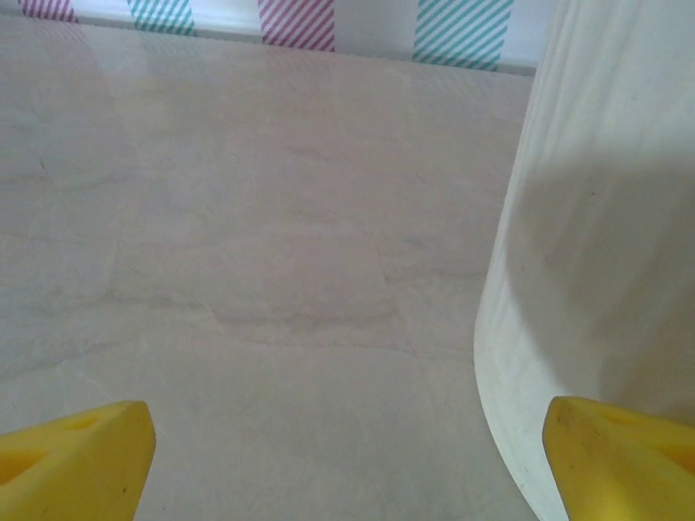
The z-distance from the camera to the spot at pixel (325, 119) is 13.8in.
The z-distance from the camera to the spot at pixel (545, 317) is 4.6in.
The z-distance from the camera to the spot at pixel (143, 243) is 9.9in.
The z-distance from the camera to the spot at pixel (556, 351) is 4.6in.
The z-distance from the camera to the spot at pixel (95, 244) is 9.9in.
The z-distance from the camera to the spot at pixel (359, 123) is 13.6in.
